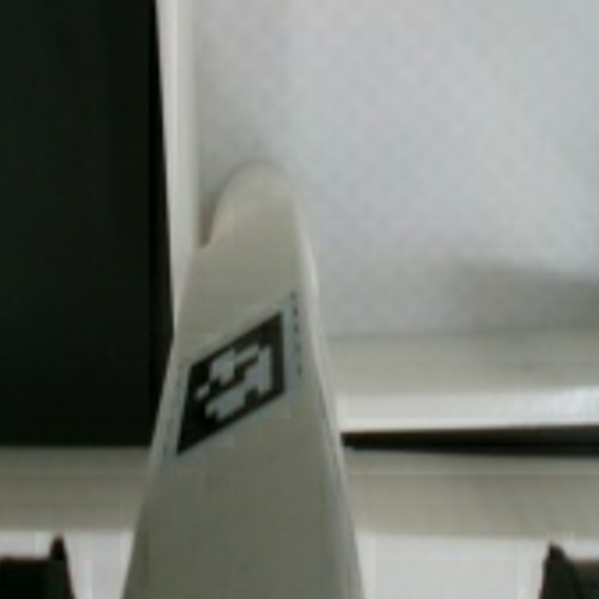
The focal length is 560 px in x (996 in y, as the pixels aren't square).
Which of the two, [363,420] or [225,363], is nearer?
[225,363]

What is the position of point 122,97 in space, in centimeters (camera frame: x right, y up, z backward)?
(-5.7, 3.6, -17.7)

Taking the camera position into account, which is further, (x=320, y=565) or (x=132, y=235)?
(x=132, y=235)

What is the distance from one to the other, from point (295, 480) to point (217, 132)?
115mm

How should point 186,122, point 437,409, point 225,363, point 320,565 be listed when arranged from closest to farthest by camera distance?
point 320,565 < point 225,363 < point 186,122 < point 437,409

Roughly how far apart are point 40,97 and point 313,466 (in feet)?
0.454

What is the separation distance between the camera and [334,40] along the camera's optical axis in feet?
0.580

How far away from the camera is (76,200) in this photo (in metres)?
0.182

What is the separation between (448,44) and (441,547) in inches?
3.62

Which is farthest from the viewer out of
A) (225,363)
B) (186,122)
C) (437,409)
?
(437,409)

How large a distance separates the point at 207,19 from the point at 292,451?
0.373ft

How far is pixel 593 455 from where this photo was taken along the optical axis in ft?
0.706

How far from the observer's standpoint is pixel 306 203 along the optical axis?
0.187 metres

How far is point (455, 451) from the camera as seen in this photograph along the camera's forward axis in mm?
213

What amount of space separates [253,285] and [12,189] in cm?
10.4

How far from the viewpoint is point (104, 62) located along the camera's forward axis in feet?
0.571

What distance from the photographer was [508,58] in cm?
18.3

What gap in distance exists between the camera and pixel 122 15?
0.172 meters

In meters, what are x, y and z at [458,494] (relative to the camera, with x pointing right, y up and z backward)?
(0.056, -0.039, -0.202)

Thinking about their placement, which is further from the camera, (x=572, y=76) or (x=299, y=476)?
(x=572, y=76)

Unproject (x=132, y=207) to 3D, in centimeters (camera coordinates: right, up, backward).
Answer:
(-5.6, 1.7, -18.4)

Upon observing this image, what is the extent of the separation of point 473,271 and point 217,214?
89 millimetres

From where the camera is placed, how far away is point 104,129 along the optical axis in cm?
17.8
